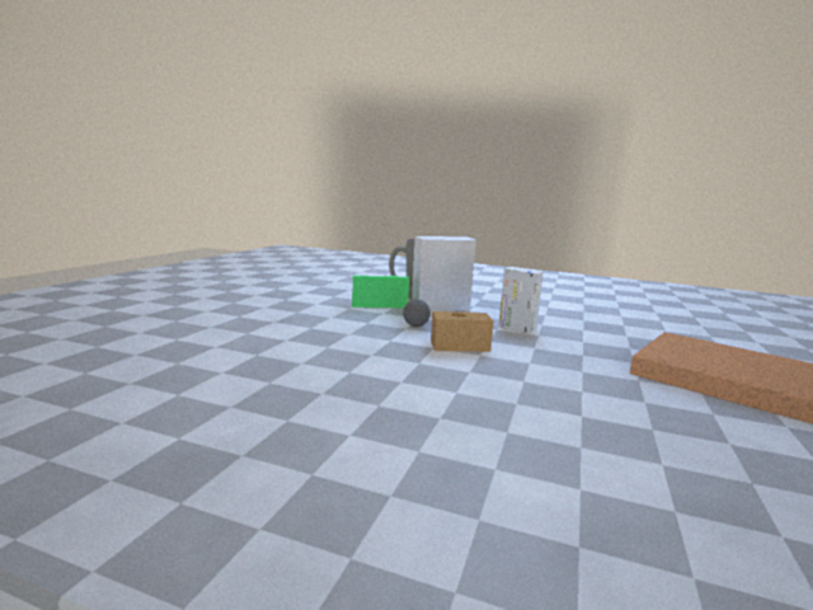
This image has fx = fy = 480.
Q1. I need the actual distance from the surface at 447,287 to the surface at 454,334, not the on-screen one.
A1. 19.0 cm.

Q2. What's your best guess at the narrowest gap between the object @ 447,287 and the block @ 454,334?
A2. 14.1 cm.

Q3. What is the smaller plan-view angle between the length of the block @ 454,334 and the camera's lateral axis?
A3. 5°.

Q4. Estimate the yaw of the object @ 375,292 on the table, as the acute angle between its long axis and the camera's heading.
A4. 83°.

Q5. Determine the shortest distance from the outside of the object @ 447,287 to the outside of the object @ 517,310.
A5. 7.9 cm.

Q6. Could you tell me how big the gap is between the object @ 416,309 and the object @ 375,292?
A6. 8.0 cm.

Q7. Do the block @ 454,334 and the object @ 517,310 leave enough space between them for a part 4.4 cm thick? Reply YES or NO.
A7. YES.

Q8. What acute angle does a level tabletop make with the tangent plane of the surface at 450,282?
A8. 90°.

